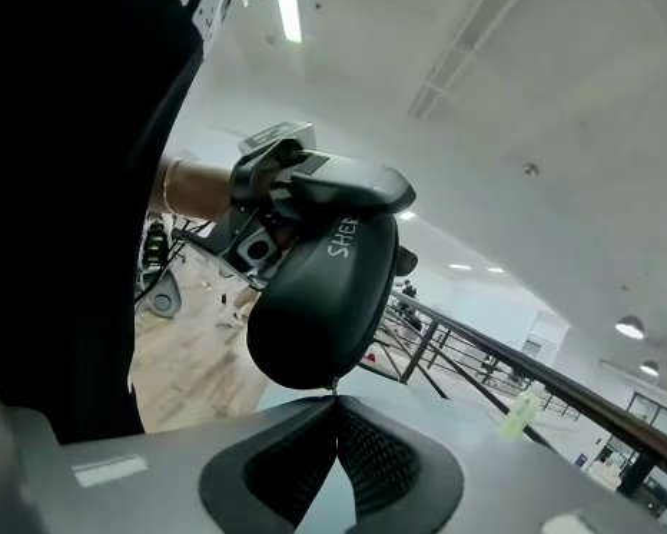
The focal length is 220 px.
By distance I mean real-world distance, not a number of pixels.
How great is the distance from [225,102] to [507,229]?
204.28 inches

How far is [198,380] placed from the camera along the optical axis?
3.717 ft

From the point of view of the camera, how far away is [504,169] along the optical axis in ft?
8.818

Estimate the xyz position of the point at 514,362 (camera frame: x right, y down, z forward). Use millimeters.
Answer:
(768, 390, 692)

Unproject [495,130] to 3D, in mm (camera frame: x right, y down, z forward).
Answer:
(2143, -1876, 2255)

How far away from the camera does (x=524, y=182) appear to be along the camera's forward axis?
2645mm

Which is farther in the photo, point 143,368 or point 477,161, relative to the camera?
point 477,161

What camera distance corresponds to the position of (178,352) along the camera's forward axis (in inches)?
51.00

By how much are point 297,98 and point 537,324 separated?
730.9 cm

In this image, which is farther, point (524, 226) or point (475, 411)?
point (524, 226)

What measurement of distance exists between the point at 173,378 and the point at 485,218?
4255 millimetres

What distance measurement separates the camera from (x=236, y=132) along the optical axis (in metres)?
3.178

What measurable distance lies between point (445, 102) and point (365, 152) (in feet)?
4.304

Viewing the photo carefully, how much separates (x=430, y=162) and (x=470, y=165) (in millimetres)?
633

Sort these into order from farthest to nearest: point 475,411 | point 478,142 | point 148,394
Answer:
point 478,142, point 148,394, point 475,411

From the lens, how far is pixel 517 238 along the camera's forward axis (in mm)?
3018

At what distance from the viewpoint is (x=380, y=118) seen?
2.861 metres

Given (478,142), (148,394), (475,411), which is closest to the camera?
(475,411)

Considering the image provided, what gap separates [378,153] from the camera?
3.032 meters

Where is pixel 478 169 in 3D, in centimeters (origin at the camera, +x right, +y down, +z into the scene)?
(219.9, -153.4, 281.9)

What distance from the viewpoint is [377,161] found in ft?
10.045

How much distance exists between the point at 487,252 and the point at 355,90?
3317 millimetres

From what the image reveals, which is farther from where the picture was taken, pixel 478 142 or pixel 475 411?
pixel 478 142
